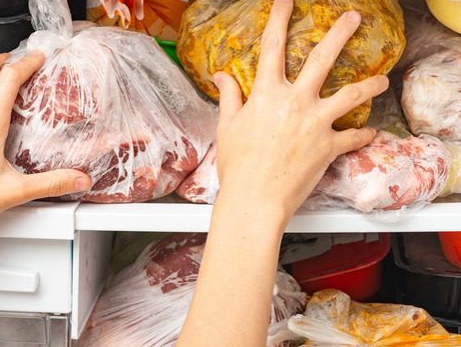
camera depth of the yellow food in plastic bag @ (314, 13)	34.4 inches
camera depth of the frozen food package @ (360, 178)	34.3 inches
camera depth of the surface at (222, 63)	34.9 inches
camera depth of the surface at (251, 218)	31.8 inches
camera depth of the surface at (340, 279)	40.0 inches
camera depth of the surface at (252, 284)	31.1 inches
